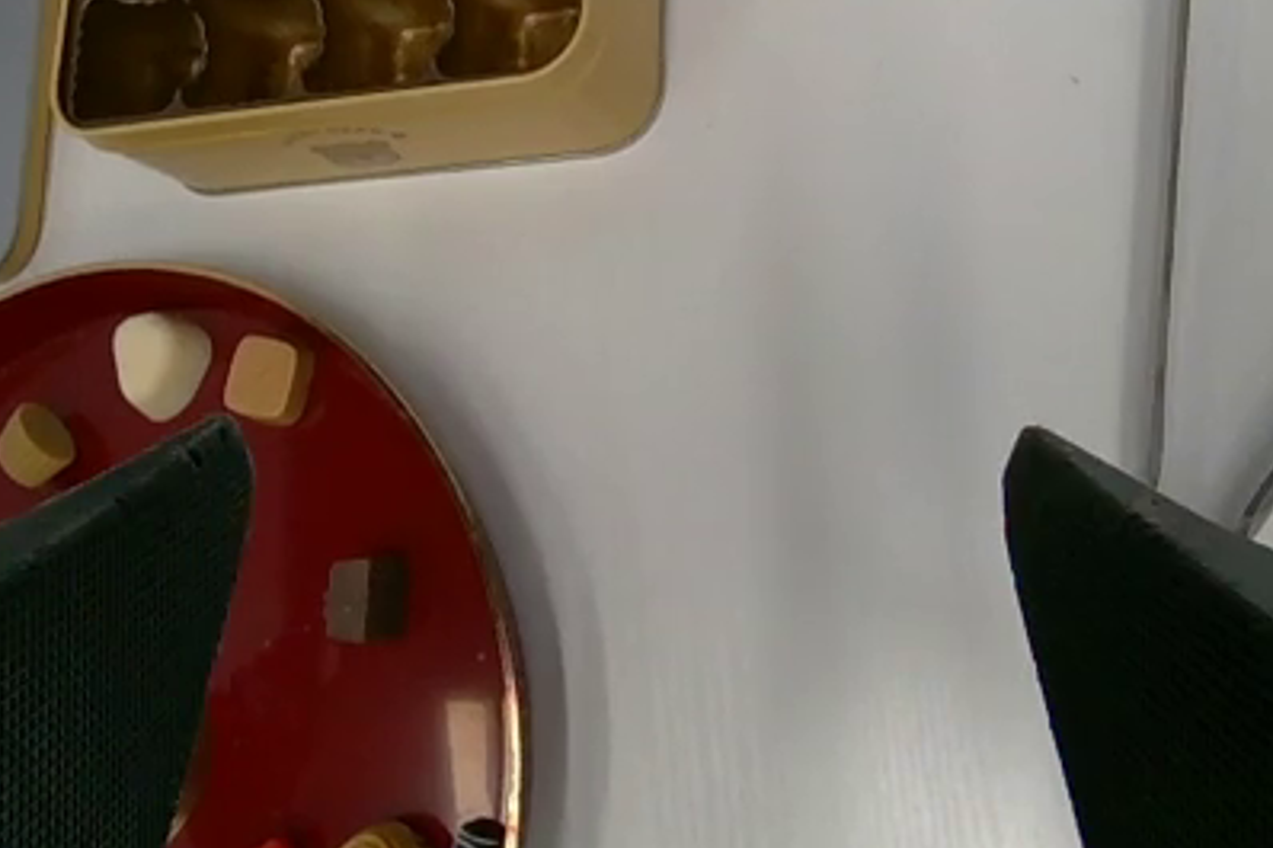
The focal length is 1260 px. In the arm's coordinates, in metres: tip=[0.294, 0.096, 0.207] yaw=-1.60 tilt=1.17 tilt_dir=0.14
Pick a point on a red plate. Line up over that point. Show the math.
Red plate: pixel (331, 737)
Going straight down, the gripper lands at: (904, 566)
Gap right in the image ≈ -0.167 m
Gap up in the image ≈ -0.047 m
Image right, in the arm's axes = (cos(yaw), sin(yaw)) = (cos(-1.60), sin(-1.60)) = (-0.029, -1.000)
Image up, in the arm's axes = (-sin(yaw), cos(yaw)) = (1.000, -0.029)
Move = gap right * image right + gap up * image up = -0.167 * (-0.029, -1.000) + (-0.047) * (1.000, -0.029) = (-0.042, 0.168) m
New position = tip + move = (0.294, 0.096) + (-0.042, 0.168) = (0.252, 0.264) m
Distance to move = sqrt((-0.042)^2 + 0.168^2) = 0.173 m
Lined up already (within 0.02 m)? 0.173 >= 0.02, so no
